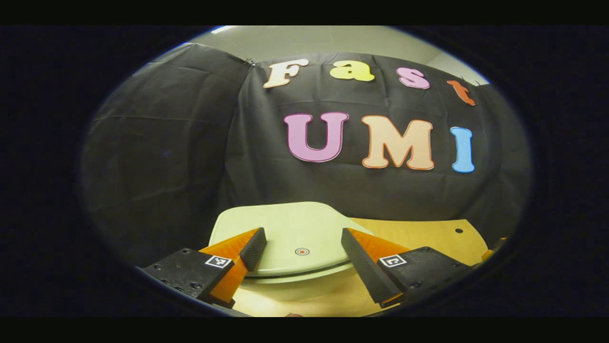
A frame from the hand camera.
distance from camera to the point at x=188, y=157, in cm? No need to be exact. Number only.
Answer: 53
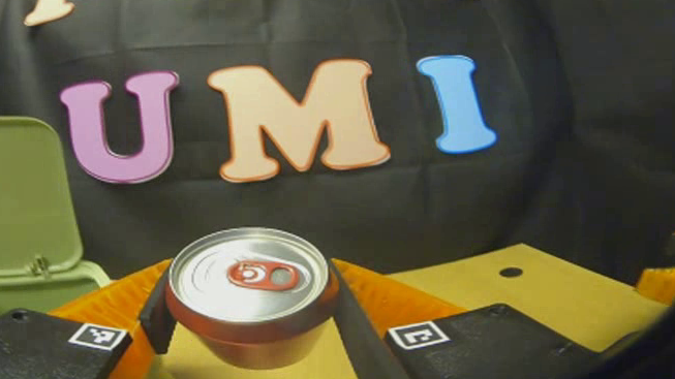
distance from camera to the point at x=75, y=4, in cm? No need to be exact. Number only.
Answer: 52
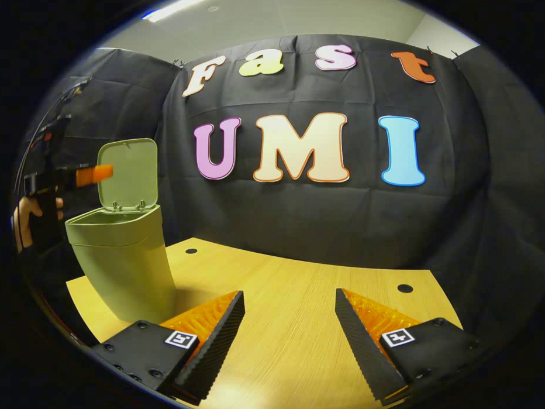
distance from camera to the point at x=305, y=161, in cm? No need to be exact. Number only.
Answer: 69
